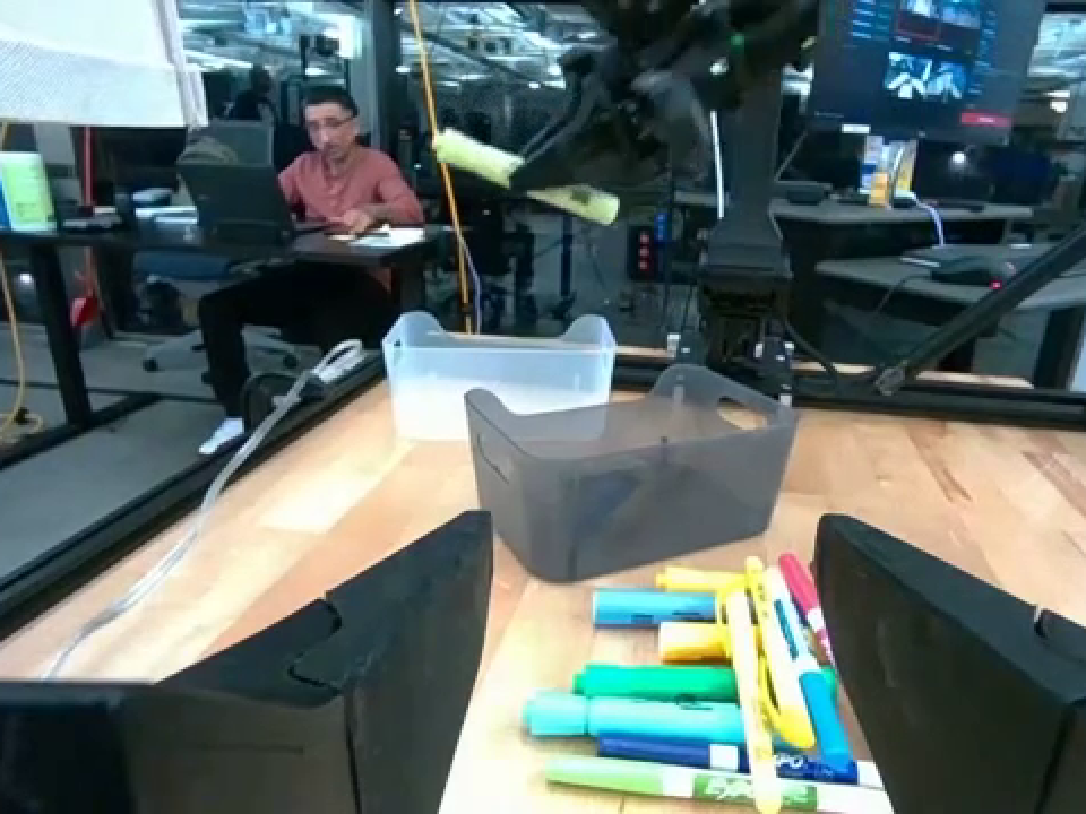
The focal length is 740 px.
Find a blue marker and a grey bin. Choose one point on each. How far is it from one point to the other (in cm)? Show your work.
Blue marker: at (623, 609), depth ≈ 38.8 cm
Grey bin: at (623, 485), depth ≈ 41.6 cm
Gap across the image ≈ 6.3 cm
Depth gap = 41.6 − 38.8 = 2.8 cm
Total distance = √(gap across the image² + depth gap²) = √(6.3² + 2.8²) = 6.9 cm
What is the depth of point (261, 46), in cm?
351.3
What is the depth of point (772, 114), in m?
0.645
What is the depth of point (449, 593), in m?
0.082
